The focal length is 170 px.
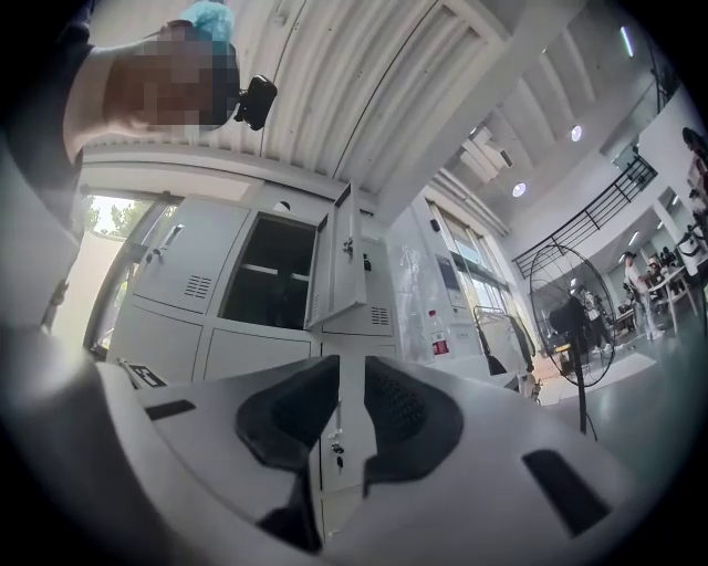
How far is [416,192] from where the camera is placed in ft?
4.50

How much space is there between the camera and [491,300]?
9.040ft

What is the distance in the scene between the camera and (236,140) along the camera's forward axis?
1.04 meters

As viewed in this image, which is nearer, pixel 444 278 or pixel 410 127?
pixel 410 127

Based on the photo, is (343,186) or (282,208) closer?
(282,208)

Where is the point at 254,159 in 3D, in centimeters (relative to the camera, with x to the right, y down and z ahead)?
(-88.2, -106.4, 117.9)

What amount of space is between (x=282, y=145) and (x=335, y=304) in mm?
1579

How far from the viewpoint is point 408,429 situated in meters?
0.06

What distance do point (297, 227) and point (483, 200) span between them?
5.38 meters

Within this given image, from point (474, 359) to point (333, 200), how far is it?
1.64m

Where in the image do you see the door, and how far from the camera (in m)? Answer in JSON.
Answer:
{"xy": [345, 271], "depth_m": 0.377}

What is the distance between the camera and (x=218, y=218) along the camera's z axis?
0.49 m

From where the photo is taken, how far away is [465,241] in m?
3.44

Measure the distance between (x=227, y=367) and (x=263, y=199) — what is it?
129.3 centimetres

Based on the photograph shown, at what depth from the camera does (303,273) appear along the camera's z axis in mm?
599

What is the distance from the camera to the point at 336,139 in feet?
3.88

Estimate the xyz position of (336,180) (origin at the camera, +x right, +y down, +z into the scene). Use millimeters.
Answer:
(-169, -972, 1516)

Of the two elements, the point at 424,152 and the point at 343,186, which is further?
the point at 343,186
